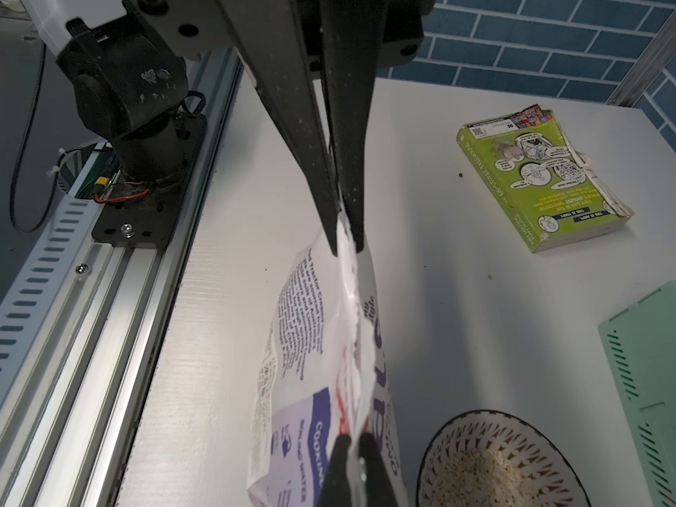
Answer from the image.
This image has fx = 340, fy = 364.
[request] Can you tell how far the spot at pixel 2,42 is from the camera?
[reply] I'd say 19.9 in.
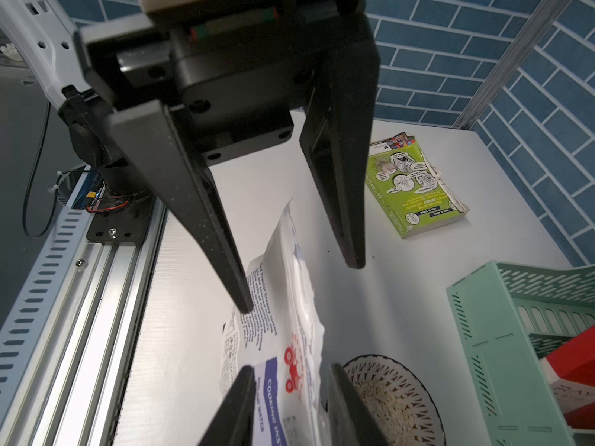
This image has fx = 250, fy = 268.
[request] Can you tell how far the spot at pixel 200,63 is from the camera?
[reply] I'd say 3.1 in.
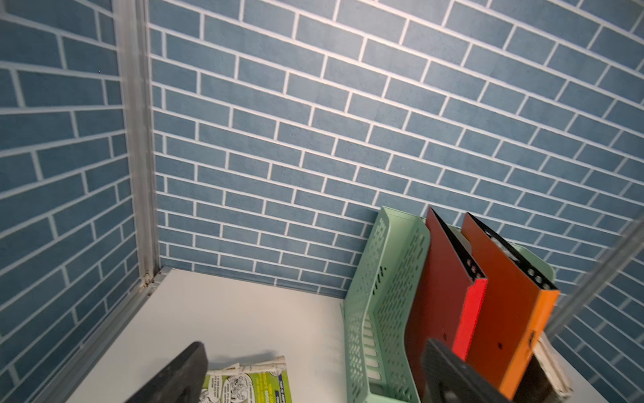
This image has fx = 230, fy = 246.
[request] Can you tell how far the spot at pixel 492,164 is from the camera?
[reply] I'd say 19.6 in.
